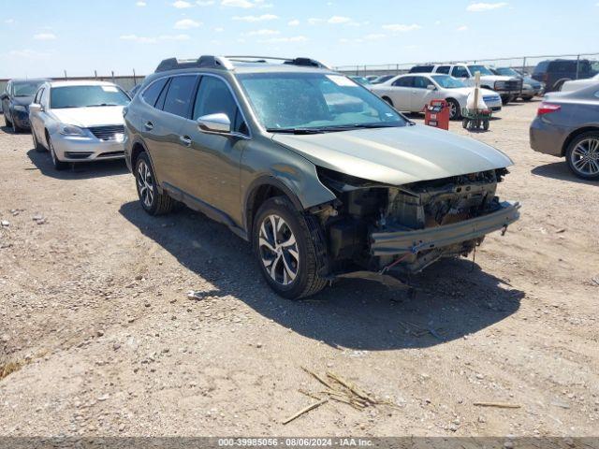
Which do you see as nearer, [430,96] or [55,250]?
[55,250]

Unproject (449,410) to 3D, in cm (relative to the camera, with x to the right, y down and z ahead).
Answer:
(87, 107, 302)

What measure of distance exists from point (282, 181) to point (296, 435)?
1.92 metres

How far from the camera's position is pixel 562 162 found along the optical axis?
31.7ft

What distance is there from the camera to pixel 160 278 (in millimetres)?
5023

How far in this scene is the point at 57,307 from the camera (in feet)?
15.1

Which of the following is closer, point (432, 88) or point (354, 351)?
point (354, 351)

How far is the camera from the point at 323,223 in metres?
3.94

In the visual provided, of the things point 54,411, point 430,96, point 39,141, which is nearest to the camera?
point 54,411

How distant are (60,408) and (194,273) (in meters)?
2.04

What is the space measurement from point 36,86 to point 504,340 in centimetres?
1783

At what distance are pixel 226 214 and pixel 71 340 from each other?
68.2 inches

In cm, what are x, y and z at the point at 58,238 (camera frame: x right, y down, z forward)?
(-288, 16, 624)

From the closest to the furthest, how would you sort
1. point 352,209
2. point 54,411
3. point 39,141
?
1. point 54,411
2. point 352,209
3. point 39,141

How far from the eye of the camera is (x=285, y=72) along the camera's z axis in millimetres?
5164

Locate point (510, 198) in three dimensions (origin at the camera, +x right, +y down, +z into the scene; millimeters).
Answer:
(2967, -362, 7352)

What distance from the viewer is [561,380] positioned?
3283 mm

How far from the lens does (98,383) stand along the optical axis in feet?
11.2

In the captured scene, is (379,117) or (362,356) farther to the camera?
(379,117)

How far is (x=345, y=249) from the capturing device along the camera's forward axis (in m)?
3.88

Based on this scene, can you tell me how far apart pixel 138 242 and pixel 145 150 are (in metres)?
1.25

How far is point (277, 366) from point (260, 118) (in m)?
2.16

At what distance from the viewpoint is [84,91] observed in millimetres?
10961
